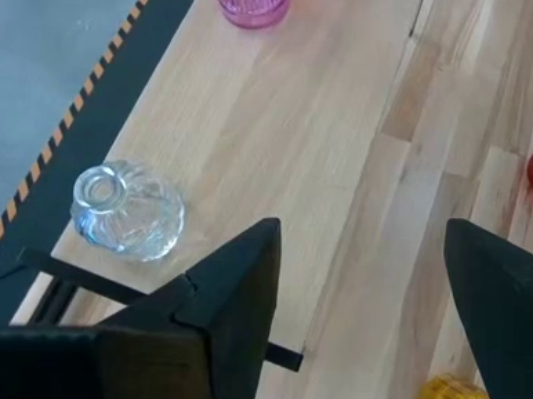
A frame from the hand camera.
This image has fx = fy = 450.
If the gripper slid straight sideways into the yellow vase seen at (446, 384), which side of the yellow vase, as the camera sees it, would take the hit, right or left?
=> left
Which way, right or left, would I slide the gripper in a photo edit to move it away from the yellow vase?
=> left
